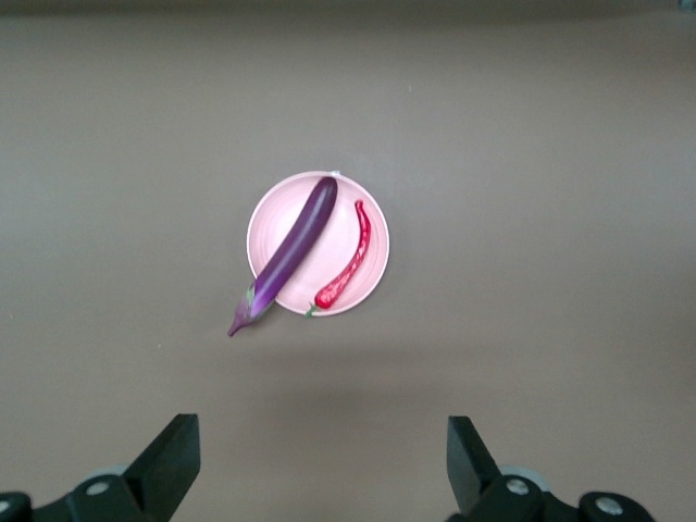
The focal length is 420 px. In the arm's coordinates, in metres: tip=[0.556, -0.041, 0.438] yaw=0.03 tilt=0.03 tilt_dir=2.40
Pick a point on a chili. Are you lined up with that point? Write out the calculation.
Chili: pixel (350, 271)
Spot straight below the gripper: (352, 290)
Offset right in the picture ≈ -0.001 m
Offset up in the picture ≈ 0.027 m
Picture right, in the arm's axes = (cos(yaw), sin(yaw)) = (cos(0.03), sin(0.03)) = (1.000, 0.030)
Picture up, in the arm's axes = (-sin(yaw), cos(yaw)) = (-0.030, 1.000)
Move = offset right × picture right + offset up × picture up = -0.001 × (1.000, 0.030) + 0.027 × (-0.030, 1.000) = (-0.002, 0.027) m
Target = tip + move = (0.556, -0.041) + (-0.002, 0.027) = (0.554, -0.014) m
Distance to move = √((-0.002)² + 0.027²) = 0.027 m
Lined up (within 0.02 m)? 0.027 ≥ 0.02, so no
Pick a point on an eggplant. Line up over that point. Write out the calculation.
Eggplant: pixel (291, 250)
Spot straight below the gripper: (352, 290)
Offset right in the picture ≈ -0.078 m
Offset up in the picture ≈ 0.058 m
Picture right, in the arm's axes = (cos(yaw), sin(yaw)) = (cos(0.03), sin(0.03)) = (1.000, 0.030)
Picture up, in the arm's axes = (-sin(yaw), cos(yaw)) = (-0.030, 1.000)
Move = offset right × picture right + offset up × picture up = -0.078 × (1.000, 0.030) + 0.058 × (-0.030, 1.000) = (-0.080, 0.056) m
Target = tip + move = (0.556, -0.041) + (-0.080, 0.056) = (0.476, 0.015) m
Distance to move = √((-0.080)² + 0.056²) = 0.098 m
Already lined up (within 0.02 m)? 0.098 ≥ 0.02, so no
